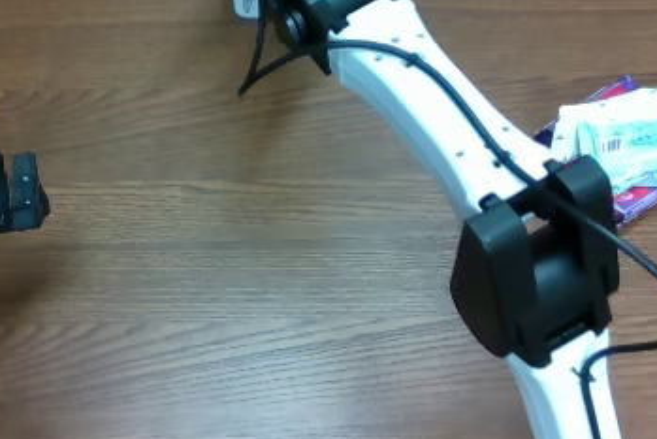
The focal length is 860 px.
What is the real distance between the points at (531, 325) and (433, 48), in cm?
19.5
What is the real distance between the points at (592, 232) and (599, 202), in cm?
2.1
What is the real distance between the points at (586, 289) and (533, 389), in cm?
8.6
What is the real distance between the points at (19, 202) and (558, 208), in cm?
41.6
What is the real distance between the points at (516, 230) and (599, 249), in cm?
7.2
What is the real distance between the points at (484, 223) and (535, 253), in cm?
7.4
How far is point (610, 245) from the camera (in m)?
0.544
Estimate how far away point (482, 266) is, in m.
0.525
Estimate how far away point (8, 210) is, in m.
0.702
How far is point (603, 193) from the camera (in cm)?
51.9
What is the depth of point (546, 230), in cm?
58.0
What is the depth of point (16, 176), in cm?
71.7
